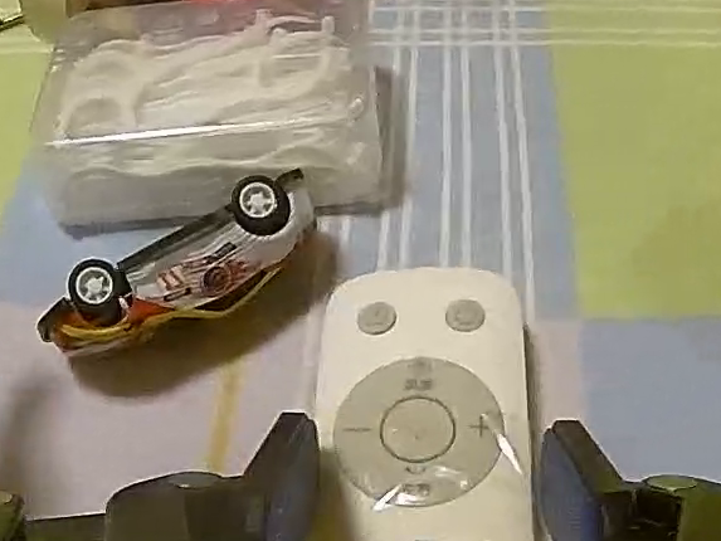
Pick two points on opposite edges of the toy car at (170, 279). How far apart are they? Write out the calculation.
True span ≈ 6.3 cm
Edges: (49, 342), (312, 207)
Apparent span = √((312 − 49)² + (342 − 207)²) = 296 px
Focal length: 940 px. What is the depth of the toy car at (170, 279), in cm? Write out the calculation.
Depth = focal length × true span / apparent span = 940 × 6.3 / 296 = 20.0 cm
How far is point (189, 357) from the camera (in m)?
0.20
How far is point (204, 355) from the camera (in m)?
0.20
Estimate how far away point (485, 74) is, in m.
0.26
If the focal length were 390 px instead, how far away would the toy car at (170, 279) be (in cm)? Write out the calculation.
Depth = focal length × true span / apparent span = 390 × 6.3 / 296 = 8.3 cm
